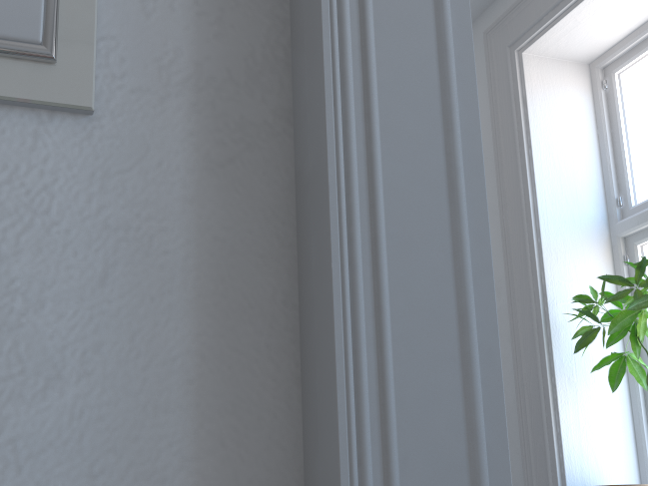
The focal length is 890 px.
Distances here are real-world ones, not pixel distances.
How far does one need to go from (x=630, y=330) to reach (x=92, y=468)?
8.50 ft

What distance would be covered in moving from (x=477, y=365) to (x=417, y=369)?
0.04m

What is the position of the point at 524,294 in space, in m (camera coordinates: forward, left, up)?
(3.15, -0.70, -0.18)

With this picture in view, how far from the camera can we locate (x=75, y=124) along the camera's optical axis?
493mm

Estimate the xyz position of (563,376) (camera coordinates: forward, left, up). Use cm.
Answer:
(300, -80, -45)

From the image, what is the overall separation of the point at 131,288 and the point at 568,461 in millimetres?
2686

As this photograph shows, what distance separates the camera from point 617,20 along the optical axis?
3182mm

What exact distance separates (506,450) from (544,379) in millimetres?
2626

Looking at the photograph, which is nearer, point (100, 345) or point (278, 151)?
point (100, 345)

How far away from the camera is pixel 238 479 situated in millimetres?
468

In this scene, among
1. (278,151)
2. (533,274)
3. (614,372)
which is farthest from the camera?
(533,274)

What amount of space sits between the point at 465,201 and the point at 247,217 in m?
0.13

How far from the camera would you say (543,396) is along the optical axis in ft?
9.85

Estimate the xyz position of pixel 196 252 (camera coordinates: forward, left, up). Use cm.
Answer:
(50, 7, -1)

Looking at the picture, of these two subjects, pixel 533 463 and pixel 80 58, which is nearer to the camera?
pixel 80 58

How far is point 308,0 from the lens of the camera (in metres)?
0.54

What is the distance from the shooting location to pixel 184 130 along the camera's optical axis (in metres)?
0.52

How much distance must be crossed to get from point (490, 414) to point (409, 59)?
211 millimetres

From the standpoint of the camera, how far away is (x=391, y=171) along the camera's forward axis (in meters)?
0.51

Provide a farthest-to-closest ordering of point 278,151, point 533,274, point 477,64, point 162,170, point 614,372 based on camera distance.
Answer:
point 477,64 → point 533,274 → point 614,372 → point 278,151 → point 162,170

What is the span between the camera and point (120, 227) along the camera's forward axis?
19.1 inches

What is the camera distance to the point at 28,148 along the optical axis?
0.48 metres

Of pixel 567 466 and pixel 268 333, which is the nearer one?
pixel 268 333
